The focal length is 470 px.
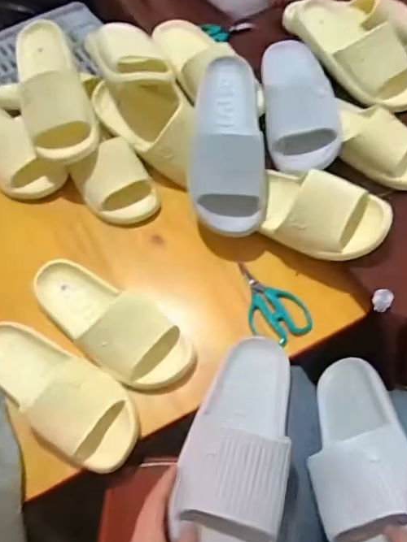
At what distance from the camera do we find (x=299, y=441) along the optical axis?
1.773ft

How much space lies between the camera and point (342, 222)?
25.16 inches

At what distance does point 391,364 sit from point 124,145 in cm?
53.4

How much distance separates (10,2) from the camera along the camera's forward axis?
1.234 meters

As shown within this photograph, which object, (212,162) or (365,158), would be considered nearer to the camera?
(212,162)

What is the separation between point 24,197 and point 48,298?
0.655 ft

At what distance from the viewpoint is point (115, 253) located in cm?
75.8

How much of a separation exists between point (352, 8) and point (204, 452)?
80.4 cm

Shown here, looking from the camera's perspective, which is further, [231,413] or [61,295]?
[61,295]

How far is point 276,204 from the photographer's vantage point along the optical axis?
699 mm

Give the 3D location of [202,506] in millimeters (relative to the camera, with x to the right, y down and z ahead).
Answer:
(-1, 242, 471)

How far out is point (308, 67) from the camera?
778 mm

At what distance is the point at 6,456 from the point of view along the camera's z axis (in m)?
0.578

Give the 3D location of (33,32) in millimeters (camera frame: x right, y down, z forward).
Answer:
(-279, -392, 825)

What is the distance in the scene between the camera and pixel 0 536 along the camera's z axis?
537 mm

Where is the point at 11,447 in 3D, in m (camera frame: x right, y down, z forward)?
(-0.238, 0.220, 0.589)

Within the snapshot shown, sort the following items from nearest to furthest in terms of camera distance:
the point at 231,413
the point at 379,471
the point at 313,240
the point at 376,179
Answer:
the point at 379,471 → the point at 231,413 → the point at 313,240 → the point at 376,179

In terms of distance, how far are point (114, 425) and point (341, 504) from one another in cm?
28.6

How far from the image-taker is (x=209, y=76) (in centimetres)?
72.4

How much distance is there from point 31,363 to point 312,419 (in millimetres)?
391

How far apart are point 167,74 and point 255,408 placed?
0.533m

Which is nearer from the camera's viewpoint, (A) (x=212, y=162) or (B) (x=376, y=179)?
(A) (x=212, y=162)

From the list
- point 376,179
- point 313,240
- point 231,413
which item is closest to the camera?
point 231,413
